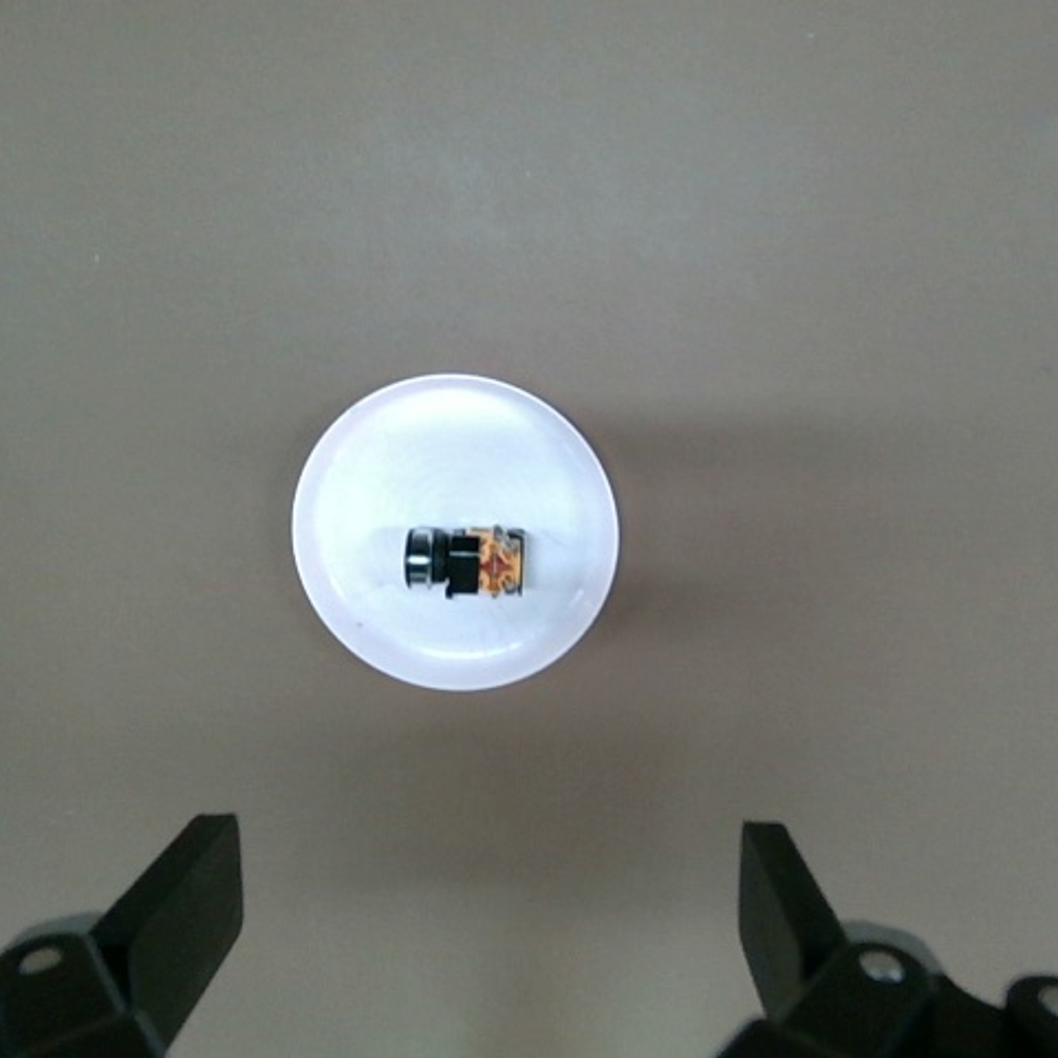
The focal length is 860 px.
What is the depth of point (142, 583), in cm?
51.0
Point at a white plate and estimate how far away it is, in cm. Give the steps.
Pixel: (439, 450)
Edges: (294, 532), (618, 532)
Apparent size = 618 − 294 = 324 px
Physical size ≈ 18.4 cm
Depth = focal length × physical size / apparent size = 860 × 18.4 / 324 = 48.8 cm
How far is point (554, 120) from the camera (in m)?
0.45
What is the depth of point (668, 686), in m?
0.52
